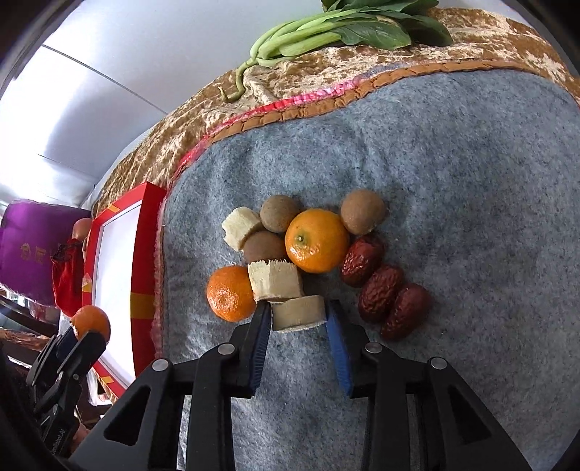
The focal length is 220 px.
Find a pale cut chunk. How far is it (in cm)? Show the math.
Pixel: (297, 313)
Opposite edges: (296, 298), (300, 330)
Size in pixels = sqrt((300 - 296)^2 + (330 - 298)^2) = 32 px
True size ≈ 1.6 cm
Depth = focal length * true size / size in pixels = 220 * 1.6 / 32 = 11.0 cm
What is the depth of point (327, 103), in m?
0.128
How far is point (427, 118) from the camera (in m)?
0.087
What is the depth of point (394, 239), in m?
0.104
